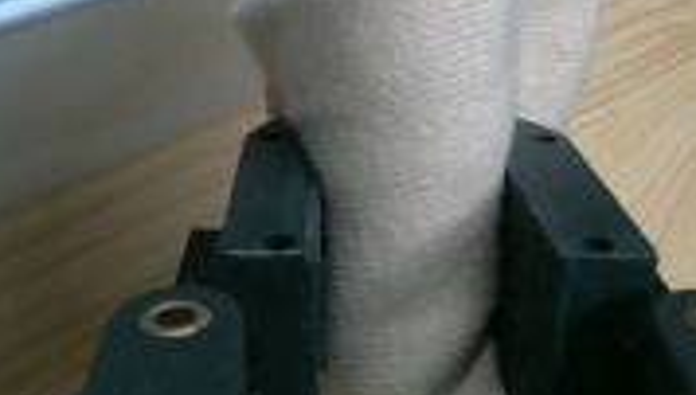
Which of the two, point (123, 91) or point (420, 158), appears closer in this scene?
point (420, 158)

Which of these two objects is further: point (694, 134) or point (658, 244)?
point (694, 134)

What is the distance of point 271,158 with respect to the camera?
92mm

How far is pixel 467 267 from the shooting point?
0.091m

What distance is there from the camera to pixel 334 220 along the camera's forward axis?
0.297 feet

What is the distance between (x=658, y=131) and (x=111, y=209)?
0.163 metres

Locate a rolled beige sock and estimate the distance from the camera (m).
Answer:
(420,60), 0.082 m

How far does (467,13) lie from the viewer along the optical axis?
0.083 meters

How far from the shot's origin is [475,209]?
90 mm

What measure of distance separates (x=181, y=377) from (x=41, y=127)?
82 mm

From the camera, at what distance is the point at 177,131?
18.1cm

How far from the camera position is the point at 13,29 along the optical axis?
0.096 meters

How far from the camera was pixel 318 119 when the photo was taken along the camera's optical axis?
88mm

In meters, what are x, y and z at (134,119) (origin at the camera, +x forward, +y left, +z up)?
(0.155, 0.040, 0.015)

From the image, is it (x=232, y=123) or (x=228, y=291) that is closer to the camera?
(x=228, y=291)

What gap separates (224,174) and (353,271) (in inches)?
4.01

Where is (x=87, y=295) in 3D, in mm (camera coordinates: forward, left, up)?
(164, 51, -19)
